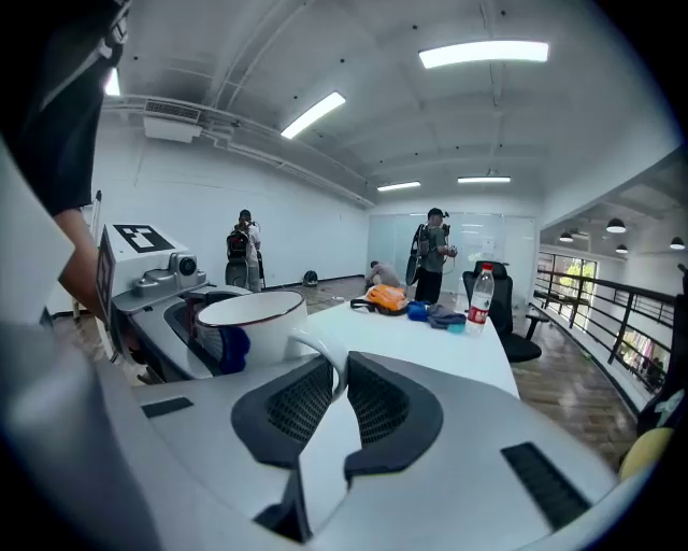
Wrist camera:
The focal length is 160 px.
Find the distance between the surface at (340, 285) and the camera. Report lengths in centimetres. The surface at (340, 285) sits about 486.4 cm away.
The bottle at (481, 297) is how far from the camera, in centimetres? Its depth is about 41.6 cm.
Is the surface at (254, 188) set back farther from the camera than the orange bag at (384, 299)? yes
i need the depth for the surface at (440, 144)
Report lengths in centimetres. Roughly 311.0 cm.
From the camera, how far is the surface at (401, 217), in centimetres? About 542.3 cm from the camera.
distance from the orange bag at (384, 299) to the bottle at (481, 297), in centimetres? Around 33.7 cm.
